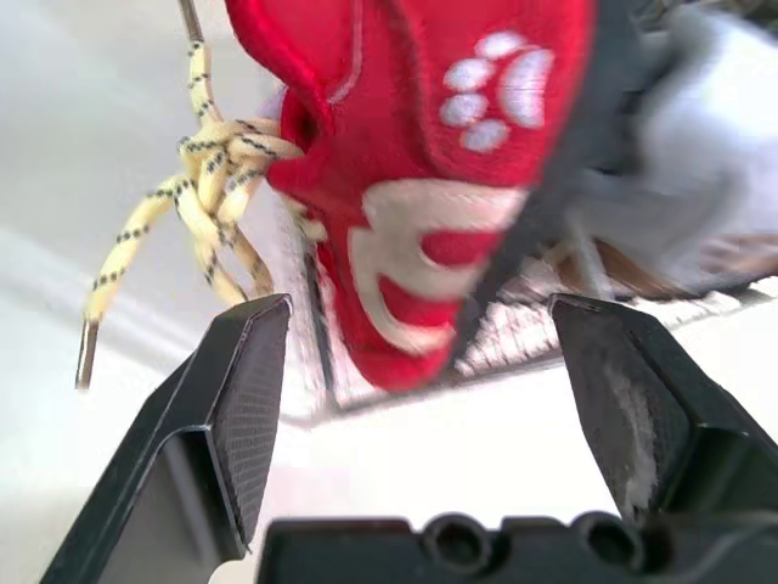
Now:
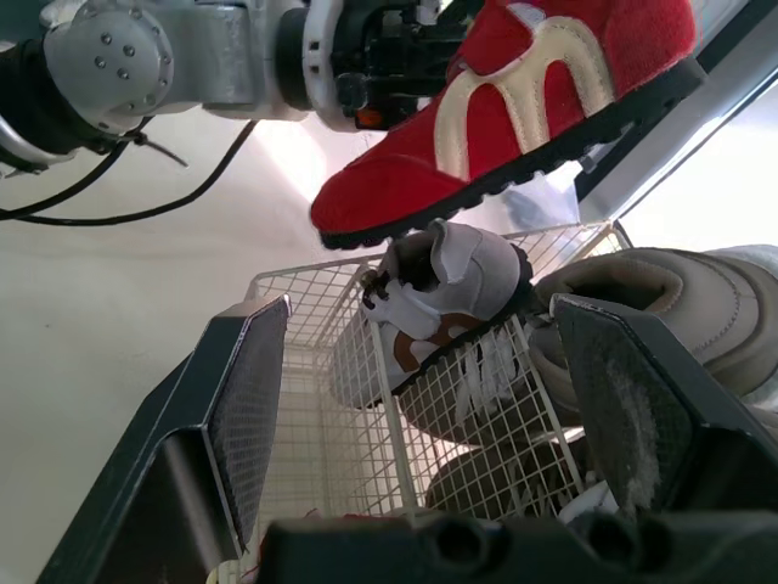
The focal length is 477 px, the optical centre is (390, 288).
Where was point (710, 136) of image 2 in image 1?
out of view
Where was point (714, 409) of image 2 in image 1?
on the gripper
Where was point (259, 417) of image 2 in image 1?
on the gripper
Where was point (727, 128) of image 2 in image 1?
out of view
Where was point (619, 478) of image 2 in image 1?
on the gripper
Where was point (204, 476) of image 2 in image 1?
on the gripper
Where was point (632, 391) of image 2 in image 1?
on the gripper
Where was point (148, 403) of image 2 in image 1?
on the gripper
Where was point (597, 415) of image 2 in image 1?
on the gripper
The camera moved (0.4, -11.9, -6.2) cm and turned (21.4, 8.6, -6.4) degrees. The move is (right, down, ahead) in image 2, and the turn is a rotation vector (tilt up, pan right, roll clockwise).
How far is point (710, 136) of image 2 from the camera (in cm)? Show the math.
In image 1: out of view, so can't triangulate
Estimated depth: about 100.3 cm
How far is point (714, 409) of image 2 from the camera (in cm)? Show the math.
In image 1: it moves with the camera, so can't triangulate
Estimated depth: about 6.0 cm
